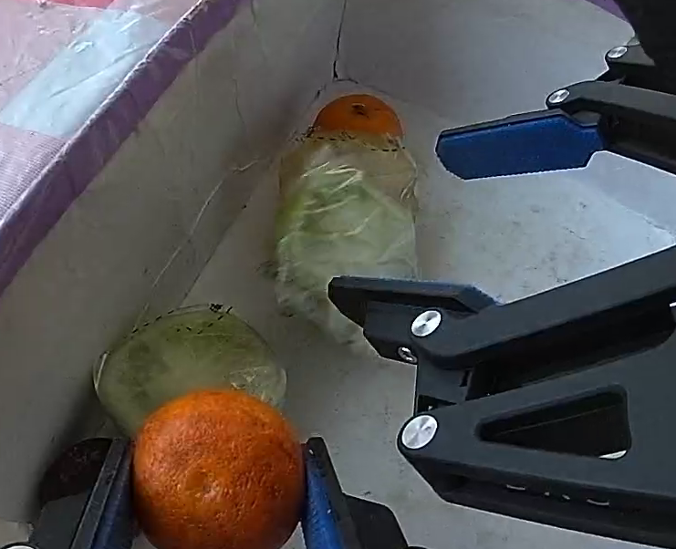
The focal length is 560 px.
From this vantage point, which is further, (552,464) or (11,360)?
(11,360)

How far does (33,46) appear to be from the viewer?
148 mm

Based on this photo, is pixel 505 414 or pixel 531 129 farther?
pixel 531 129

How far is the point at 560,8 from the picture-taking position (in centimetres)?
25.2

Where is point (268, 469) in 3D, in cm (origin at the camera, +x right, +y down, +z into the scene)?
(-1.2, 3.6, 10.1)

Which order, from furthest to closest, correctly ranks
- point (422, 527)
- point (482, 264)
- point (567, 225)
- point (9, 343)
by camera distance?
1. point (567, 225)
2. point (482, 264)
3. point (422, 527)
4. point (9, 343)

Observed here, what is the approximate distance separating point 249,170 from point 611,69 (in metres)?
0.16

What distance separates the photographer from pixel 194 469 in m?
0.10

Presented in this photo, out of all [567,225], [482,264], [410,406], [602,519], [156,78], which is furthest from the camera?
[567,225]

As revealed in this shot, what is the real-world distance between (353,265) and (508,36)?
0.17 m

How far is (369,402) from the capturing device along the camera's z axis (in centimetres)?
22.2

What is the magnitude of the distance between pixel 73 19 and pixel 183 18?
3.9cm

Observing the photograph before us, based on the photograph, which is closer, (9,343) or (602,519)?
(602,519)

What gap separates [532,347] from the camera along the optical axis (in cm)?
10.1

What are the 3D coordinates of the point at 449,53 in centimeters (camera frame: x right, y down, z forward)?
(6.5, -12.1, 29.1)

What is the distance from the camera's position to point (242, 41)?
0.19m

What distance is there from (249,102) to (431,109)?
137 millimetres

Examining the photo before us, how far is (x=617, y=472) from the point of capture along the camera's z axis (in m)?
0.07

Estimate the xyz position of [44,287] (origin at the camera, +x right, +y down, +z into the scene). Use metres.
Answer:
(-0.073, 0.003, 0.127)

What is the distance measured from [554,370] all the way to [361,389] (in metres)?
0.13

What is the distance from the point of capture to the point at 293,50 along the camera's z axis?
24.5cm

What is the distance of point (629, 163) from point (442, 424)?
0.27 m

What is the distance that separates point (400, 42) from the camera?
11.59 inches
